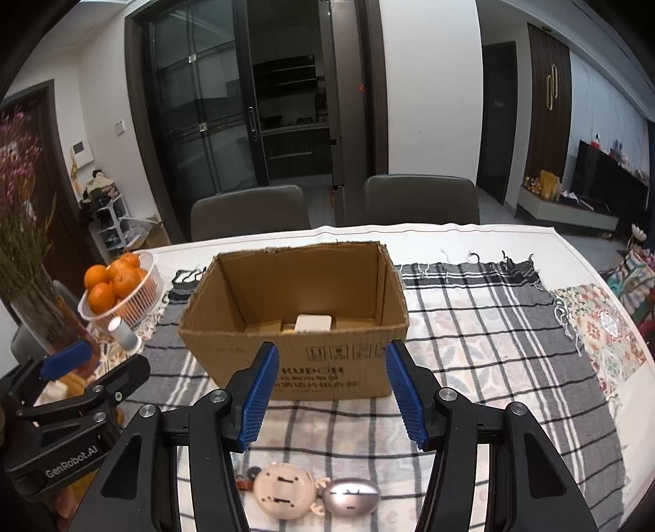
Operator: From the camera, how far is the point at (425, 479)?
1. 21.3 cm 2. 10.1 cm 3. 2.3 cm 4. 4.8 cm
Robot: 1.
Operator: how far is it the point at (425, 479) to the round pink gadget @ (287, 493)
1. 15.8 cm 2. 28.5 cm
Robot: 1.
Operator: What's the range from the camera to the round pink gadget @ (287, 493)?
1. 36.3 cm 2. 19.1 cm
Robot: 2.
Operator: Report the depth value at the point at (331, 140).
1. 144.0 cm 2. 100.7 cm
Robot: 1.
